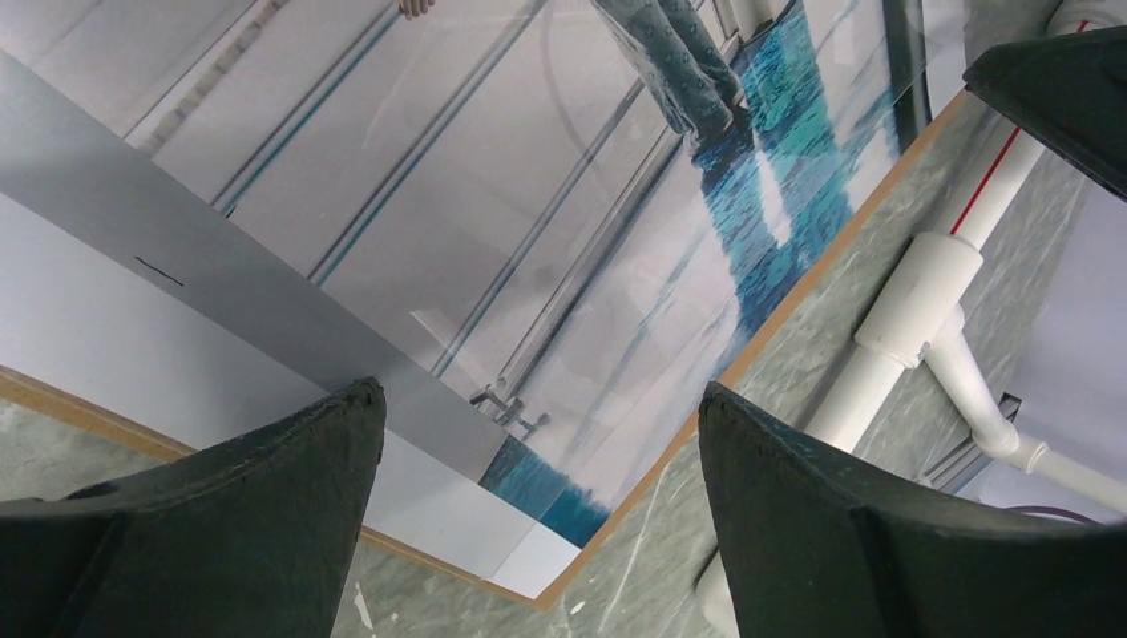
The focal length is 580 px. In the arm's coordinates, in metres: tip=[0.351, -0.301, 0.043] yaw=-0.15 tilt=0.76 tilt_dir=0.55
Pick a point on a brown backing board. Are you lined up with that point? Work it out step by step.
Brown backing board: at (29, 392)
Going straight down, the gripper lands at: (487, 350)
Offset right in the image ≈ -0.099 m
Offset up in the image ≈ 0.019 m, ignoring height (the point only appears below the landing spot because of the viewpoint)
Image right, in the arm's axes = (cos(yaw), sin(yaw)) = (cos(-0.15), sin(-0.15)) = (0.989, -0.149)
Image up, in the arm's axes = (-sin(yaw), cos(yaw)) = (0.149, 0.989)
Move = offset right × image right + offset up × image up = -0.099 × (0.989, -0.149) + 0.019 × (0.149, 0.989) = (-0.095, 0.034) m
New position = tip + move = (0.351, -0.301) + (-0.095, 0.034) = (0.256, -0.267) m
Distance to move = √((-0.095)² + 0.034²) = 0.101 m
Lined up (within 0.02 m)? 0.101 ≥ 0.02, so no
